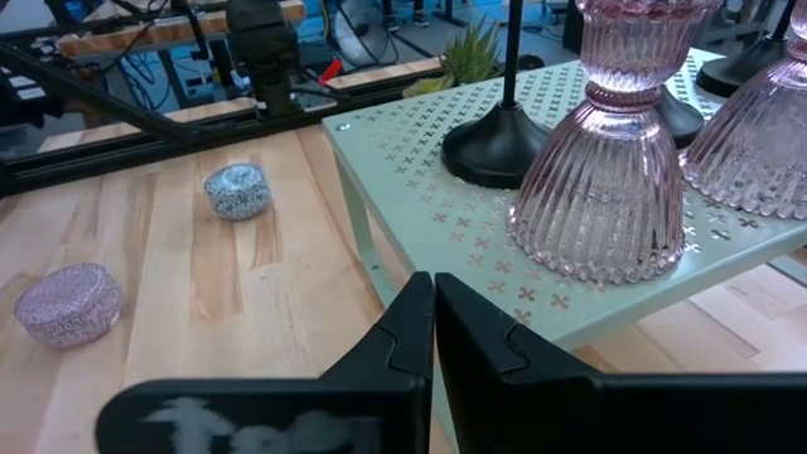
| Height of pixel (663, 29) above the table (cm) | 21.6 |
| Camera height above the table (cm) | 25.2 |
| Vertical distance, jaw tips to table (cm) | 16.9 |
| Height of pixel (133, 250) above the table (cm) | 0.0 |
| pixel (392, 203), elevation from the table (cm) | 13.5 |
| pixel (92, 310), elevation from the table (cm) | 2.9 |
